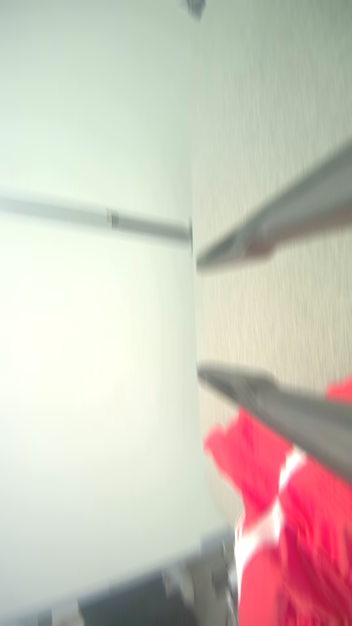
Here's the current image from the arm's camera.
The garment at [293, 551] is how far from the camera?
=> 17.0 cm
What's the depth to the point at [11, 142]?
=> 60.1 cm
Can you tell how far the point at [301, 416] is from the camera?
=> 6.2 cm
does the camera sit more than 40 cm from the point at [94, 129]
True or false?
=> true
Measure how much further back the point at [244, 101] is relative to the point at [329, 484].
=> 17.1 cm
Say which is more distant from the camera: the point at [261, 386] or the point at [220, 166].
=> the point at [220, 166]
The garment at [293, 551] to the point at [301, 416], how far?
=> 19.4 cm
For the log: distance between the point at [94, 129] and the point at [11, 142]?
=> 23.2 cm
